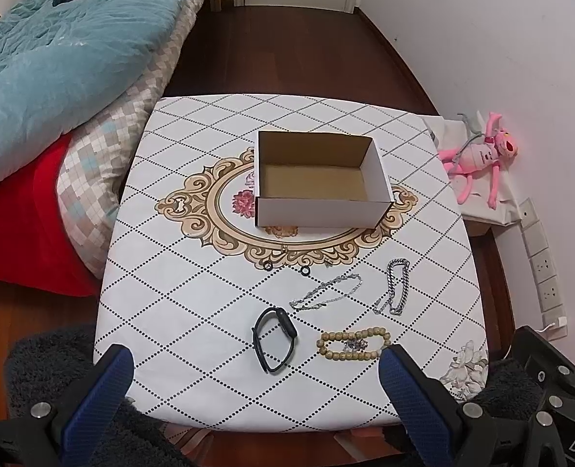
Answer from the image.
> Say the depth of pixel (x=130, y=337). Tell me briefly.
About 31.3 cm.
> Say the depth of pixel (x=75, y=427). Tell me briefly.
Its depth is about 5.1 cm.
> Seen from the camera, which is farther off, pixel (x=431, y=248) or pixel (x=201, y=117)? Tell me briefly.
Pixel (x=201, y=117) lies farther out.
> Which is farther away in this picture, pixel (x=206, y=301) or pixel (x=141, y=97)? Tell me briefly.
It would be pixel (x=141, y=97).
